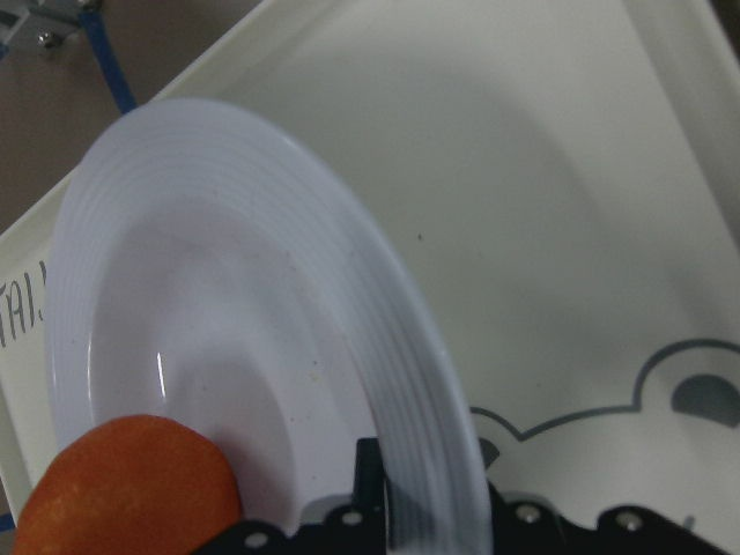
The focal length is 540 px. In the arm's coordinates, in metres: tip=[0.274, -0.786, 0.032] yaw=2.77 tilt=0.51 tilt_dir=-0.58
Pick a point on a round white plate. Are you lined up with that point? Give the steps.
Round white plate: pixel (229, 297)
Where the gripper would land: (441, 448)
Offset right in the image ~ -0.078 m
Offset up in the image ~ 0.051 m
Image right, in the arm's axes = (cos(yaw), sin(yaw)) = (cos(2.77), sin(2.77)) = (-0.932, 0.363)
Image up, in the arm's axes = (-sin(yaw), cos(yaw)) = (-0.363, -0.932)
Move = offset right * image right + offset up * image up = -0.078 * (-0.932, 0.363) + 0.051 * (-0.363, -0.932) = (0.054, -0.076) m
New position = tip + move = (0.274, -0.786) + (0.054, -0.076) = (0.328, -0.862) m
Length of the move = sqrt(0.054**2 + (-0.076)**2) = 0.093 m
Lined up (within 0.02 m)? 0.093 >= 0.02, so no
